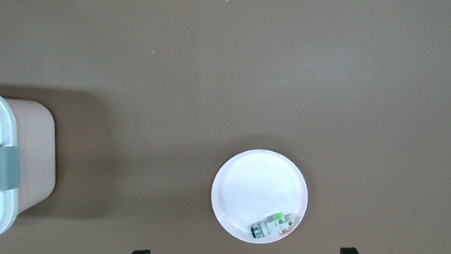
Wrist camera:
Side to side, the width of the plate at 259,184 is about 18.3 centimeters.
